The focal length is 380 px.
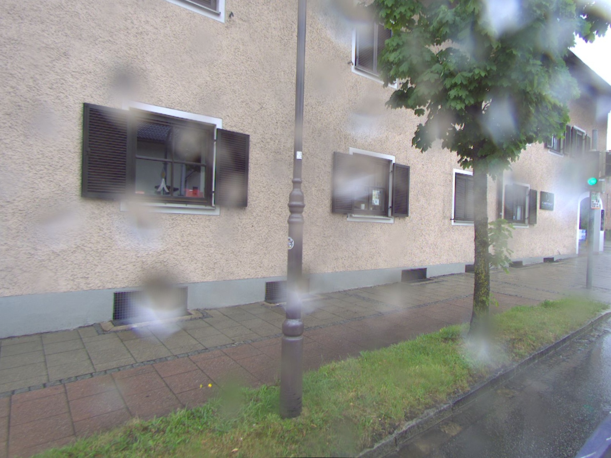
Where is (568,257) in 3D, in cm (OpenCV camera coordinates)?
(1020, 107, 1439)

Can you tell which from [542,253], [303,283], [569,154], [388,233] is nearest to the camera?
[303,283]

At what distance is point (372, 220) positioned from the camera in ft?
26.3

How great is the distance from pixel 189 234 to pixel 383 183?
182 inches

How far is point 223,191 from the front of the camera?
5930 millimetres

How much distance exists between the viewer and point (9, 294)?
447cm

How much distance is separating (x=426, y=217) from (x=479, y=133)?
5.22m

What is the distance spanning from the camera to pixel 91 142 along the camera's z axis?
484 cm

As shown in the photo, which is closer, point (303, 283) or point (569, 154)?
point (303, 283)

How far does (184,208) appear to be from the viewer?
564 cm

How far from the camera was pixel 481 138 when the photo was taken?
4283 millimetres

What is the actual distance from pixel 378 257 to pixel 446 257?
101 inches

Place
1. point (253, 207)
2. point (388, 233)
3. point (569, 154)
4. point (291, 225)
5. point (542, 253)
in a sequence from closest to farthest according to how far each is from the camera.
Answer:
point (253, 207) < point (291, 225) < point (388, 233) < point (542, 253) < point (569, 154)

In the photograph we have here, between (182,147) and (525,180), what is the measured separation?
10.6 metres

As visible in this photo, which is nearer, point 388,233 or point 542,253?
point 388,233

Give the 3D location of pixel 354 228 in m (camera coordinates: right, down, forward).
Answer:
(1.00, -0.02, 7.68)

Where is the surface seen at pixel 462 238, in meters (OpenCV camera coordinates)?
(4.22, 0.25, 10.06)

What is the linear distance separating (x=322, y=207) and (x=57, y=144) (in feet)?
13.7

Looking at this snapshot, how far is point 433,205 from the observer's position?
30.3 ft

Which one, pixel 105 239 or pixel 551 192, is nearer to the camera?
pixel 105 239

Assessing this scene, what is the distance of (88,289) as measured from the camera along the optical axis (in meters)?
4.93

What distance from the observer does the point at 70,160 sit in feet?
15.7

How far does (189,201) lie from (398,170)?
15.4 feet
